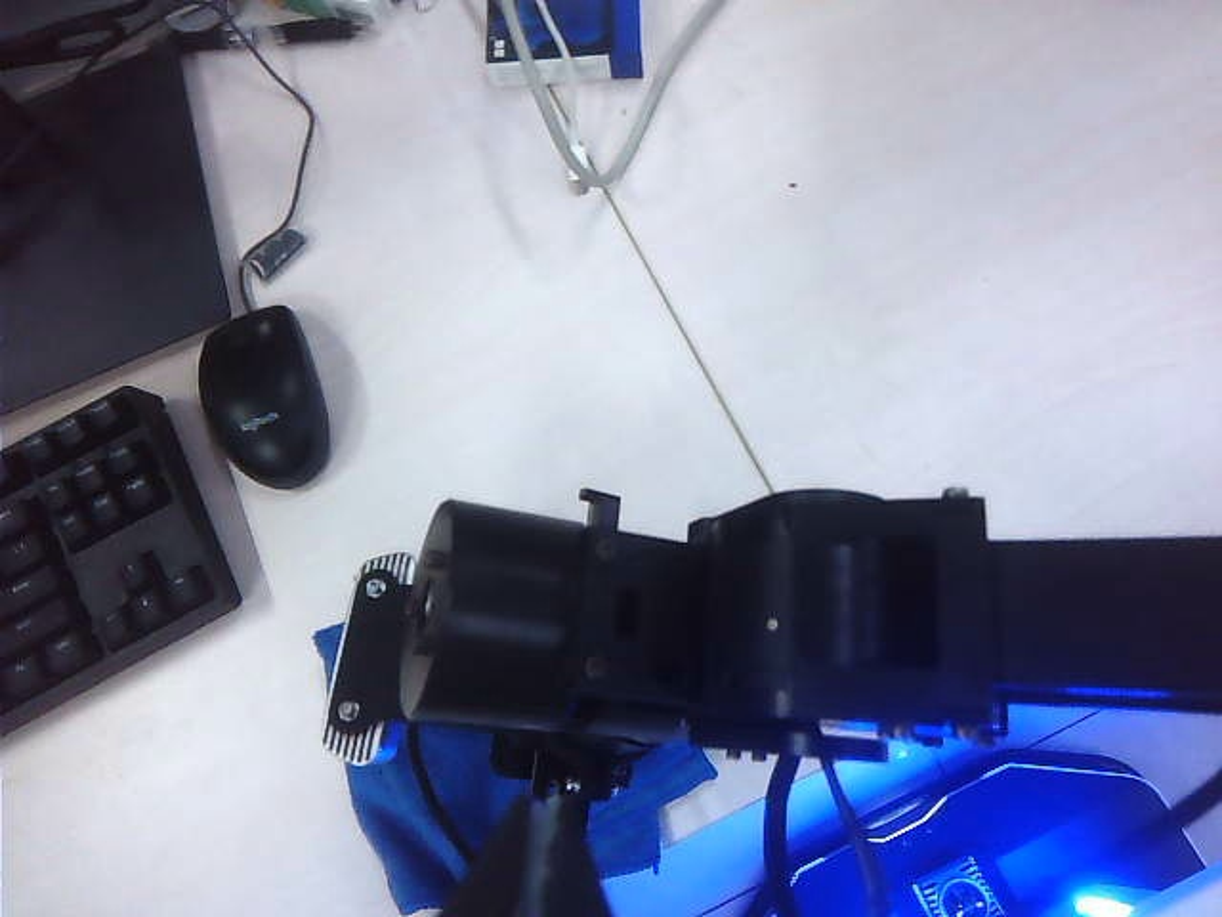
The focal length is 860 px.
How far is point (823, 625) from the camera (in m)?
0.203
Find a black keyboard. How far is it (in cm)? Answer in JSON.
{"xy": [111, 562], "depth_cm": 45.4}
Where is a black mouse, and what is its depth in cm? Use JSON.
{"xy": [260, 392], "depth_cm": 47.1}
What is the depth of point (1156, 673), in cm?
17.9
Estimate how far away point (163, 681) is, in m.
0.462
